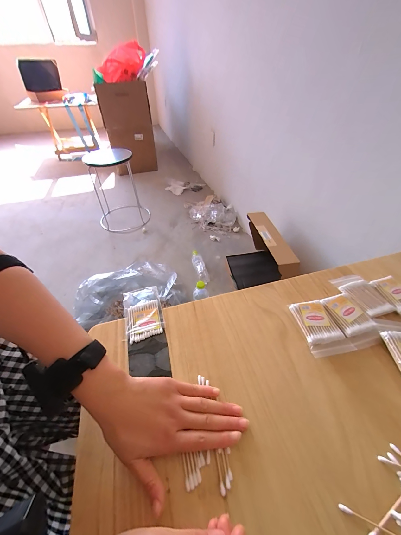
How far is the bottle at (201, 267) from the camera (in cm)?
118.9
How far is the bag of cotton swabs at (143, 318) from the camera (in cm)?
40.1
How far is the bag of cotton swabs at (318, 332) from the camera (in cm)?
36.2
